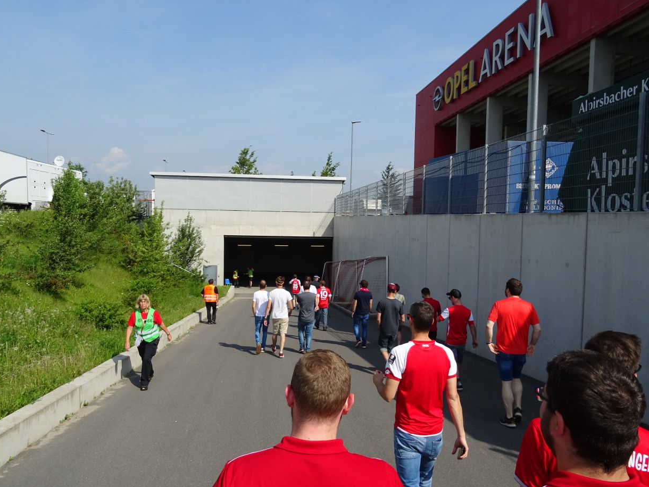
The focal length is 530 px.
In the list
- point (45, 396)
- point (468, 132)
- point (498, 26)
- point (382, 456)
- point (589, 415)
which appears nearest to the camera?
point (589, 415)

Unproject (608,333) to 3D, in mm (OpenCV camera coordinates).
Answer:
(1733, 551, 3197)

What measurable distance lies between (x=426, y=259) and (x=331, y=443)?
14541 mm

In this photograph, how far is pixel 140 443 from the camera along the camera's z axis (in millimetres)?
6343

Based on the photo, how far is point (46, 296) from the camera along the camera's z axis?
16589 mm

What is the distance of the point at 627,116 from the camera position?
27.0 ft

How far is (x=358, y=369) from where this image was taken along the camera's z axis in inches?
423

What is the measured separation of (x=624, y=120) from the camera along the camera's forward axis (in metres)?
8.31

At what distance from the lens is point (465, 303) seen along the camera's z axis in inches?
517

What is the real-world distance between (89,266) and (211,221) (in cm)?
1638

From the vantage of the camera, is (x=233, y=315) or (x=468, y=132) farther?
(x=468, y=132)

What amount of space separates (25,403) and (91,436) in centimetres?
105

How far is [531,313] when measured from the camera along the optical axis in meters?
6.89

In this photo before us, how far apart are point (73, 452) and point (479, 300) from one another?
9.23 m

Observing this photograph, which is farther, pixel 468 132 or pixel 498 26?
pixel 468 132

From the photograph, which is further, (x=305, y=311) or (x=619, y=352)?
(x=305, y=311)

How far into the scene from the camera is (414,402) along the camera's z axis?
403cm

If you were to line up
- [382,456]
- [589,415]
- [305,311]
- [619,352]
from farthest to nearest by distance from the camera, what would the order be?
[305,311] → [382,456] → [619,352] → [589,415]

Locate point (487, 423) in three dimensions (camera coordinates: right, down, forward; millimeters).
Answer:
(2211, 2447, 7138)

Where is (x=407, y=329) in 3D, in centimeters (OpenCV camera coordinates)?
(268, 278, 1691)

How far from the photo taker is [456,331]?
895 centimetres

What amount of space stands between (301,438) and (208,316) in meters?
17.1

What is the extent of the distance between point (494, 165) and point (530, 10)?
30.5ft
